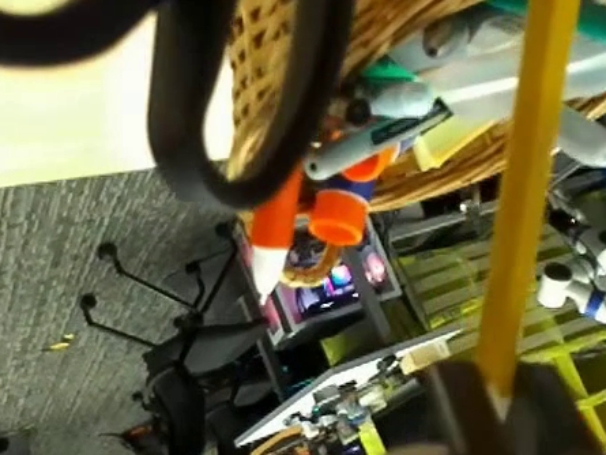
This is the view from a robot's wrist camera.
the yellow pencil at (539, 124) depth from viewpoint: 0.15 m
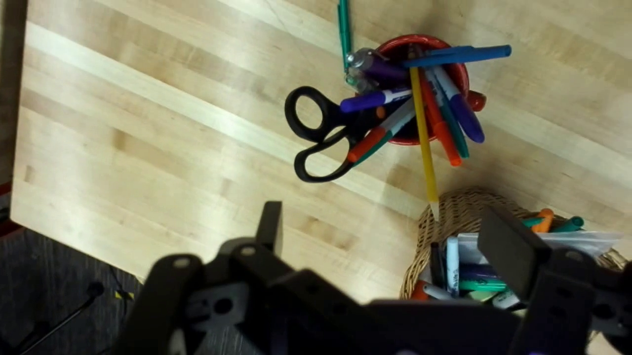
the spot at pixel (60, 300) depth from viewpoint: 1.88 m
